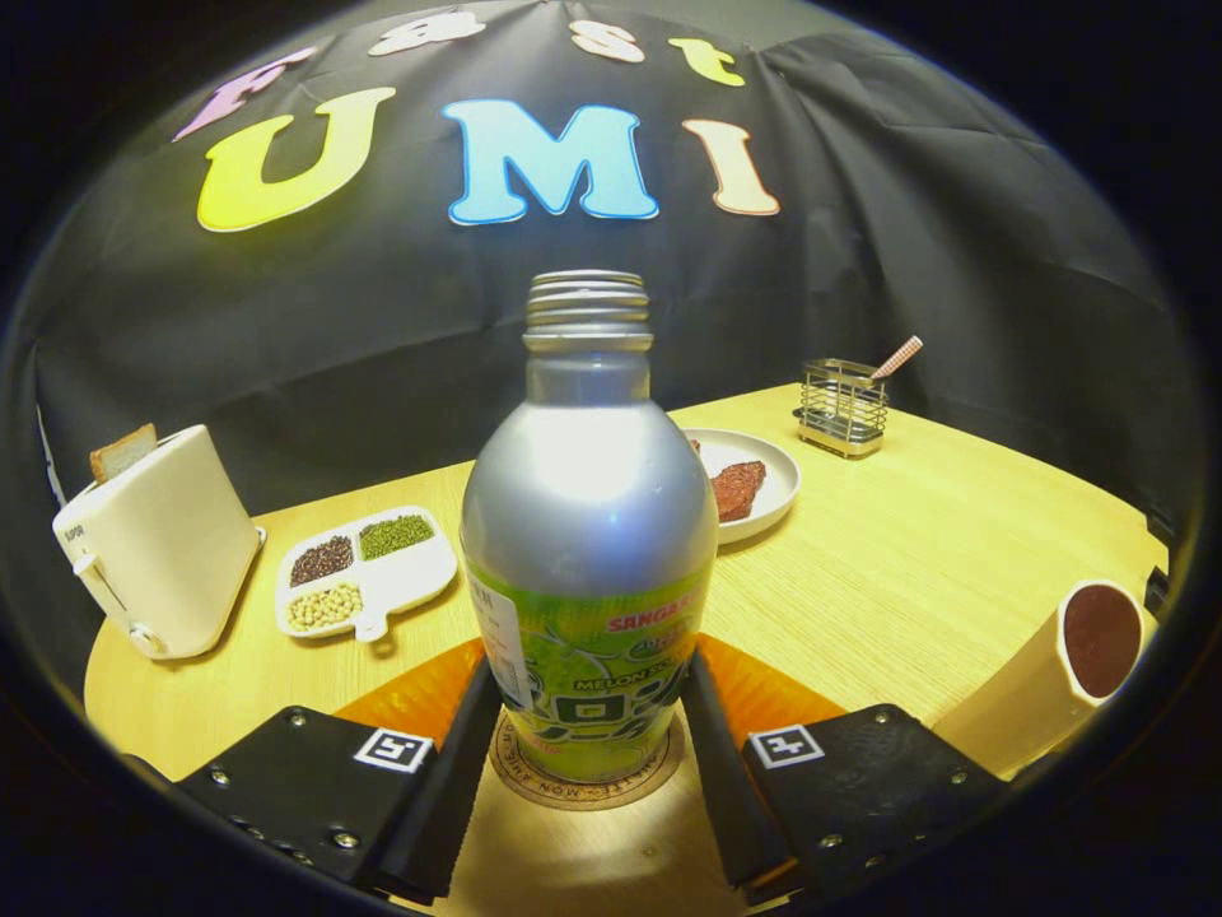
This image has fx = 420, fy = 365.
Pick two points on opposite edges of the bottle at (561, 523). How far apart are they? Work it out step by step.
Physical span ≈ 5.7 cm
Opposite edges: (462, 515), (716, 536)
Span in pixels = √((716 - 462)² + (536 - 515)²) = 255 px
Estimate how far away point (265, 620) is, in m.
0.235
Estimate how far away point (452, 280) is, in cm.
46.7
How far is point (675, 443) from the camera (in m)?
0.091
